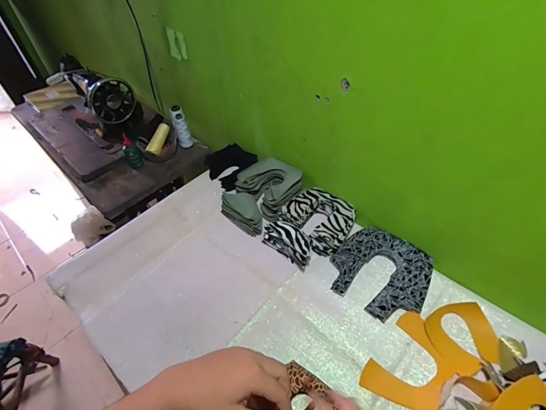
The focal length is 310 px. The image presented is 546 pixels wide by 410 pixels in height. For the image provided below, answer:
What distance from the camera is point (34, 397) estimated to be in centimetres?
125.4

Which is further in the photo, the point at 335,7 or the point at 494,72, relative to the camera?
the point at 335,7

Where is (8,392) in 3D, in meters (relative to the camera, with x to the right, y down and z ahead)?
(-1.021, 0.722, 1.168)

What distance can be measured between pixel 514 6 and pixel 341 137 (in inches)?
13.82

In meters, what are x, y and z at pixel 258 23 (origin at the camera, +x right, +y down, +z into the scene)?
(-0.034, -0.394, 0.682)

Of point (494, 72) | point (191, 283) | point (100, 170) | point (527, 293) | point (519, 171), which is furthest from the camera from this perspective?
point (100, 170)

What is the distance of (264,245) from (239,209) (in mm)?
108

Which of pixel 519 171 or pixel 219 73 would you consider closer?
pixel 519 171

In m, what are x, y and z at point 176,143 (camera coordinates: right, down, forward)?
(-0.321, -0.203, 1.022)

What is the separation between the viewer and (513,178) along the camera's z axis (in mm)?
502

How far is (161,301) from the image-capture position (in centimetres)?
69.0

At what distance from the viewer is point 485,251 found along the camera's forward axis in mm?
599

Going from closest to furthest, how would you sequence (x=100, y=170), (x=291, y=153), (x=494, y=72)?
(x=494, y=72), (x=291, y=153), (x=100, y=170)

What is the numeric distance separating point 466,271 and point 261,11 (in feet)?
2.230

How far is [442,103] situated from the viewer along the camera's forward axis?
19.85 inches

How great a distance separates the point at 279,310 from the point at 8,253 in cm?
200.8

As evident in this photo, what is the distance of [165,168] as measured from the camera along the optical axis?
1003 millimetres

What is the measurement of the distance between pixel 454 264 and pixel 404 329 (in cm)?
17.6

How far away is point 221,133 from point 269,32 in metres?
0.430

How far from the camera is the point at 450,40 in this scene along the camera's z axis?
1.457 ft

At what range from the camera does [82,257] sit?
0.759 m

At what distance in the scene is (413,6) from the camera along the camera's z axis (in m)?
0.455

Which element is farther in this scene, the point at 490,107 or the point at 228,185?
the point at 228,185
